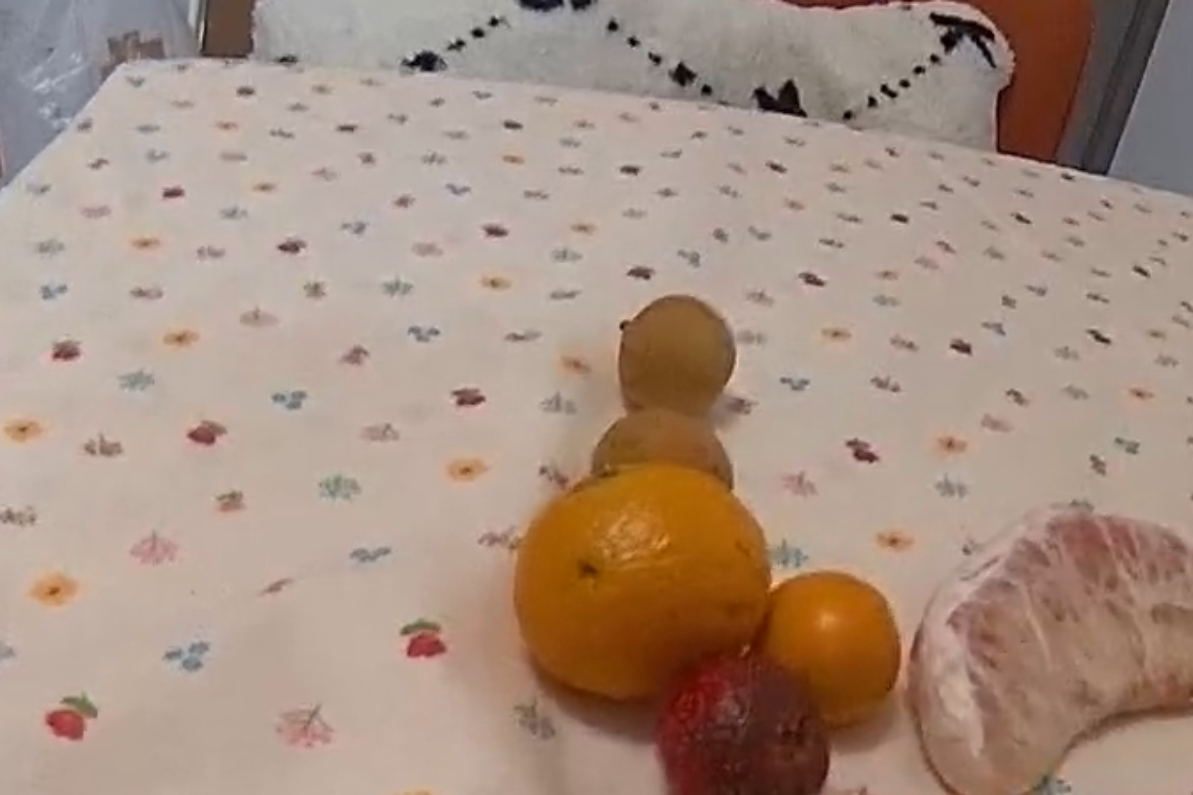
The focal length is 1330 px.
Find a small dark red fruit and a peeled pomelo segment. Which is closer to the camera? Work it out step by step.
Small dark red fruit: at (746, 753), depth ≈ 18.8 cm
Peeled pomelo segment: at (1082, 616), depth ≈ 23.6 cm
Comparison: 18.8 < 23.6
Closer: small dark red fruit
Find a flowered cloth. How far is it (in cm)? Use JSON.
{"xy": [105, 655], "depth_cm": 18.9}
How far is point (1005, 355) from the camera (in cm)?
35.1
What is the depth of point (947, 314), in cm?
36.3
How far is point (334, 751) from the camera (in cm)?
18.8
